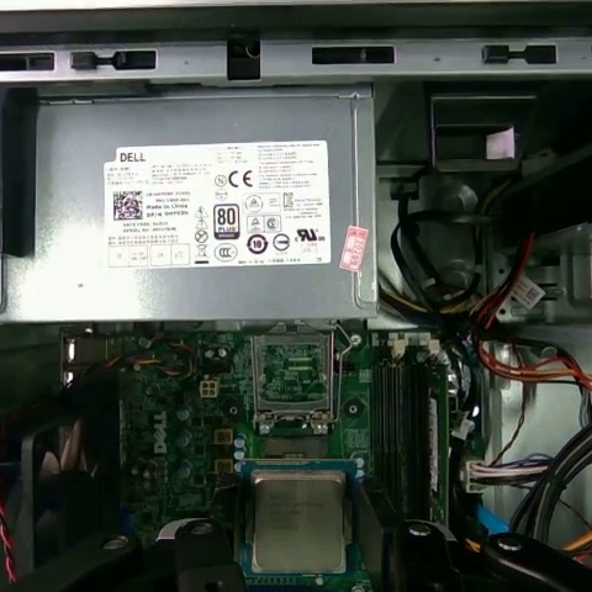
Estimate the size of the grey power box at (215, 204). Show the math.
Actual size ~ 11.6 cm
Edges: (36, 208), (374, 202)
Size in pixels = sqrt((374 - 36)**2 + (208 - 202)**2) = 338 px
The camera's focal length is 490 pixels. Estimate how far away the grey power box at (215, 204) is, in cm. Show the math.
Distance from the camera = focal length * actual size / size in pixels = 490 * 11.6 / 338 = 16.8 cm
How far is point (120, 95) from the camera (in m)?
0.167
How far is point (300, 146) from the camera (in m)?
0.167
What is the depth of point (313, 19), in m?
0.155
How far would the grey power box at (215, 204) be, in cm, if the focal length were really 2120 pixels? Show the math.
Distance from the camera = focal length * actual size / size in pixels = 2120 * 11.6 / 338 = 72.8 cm
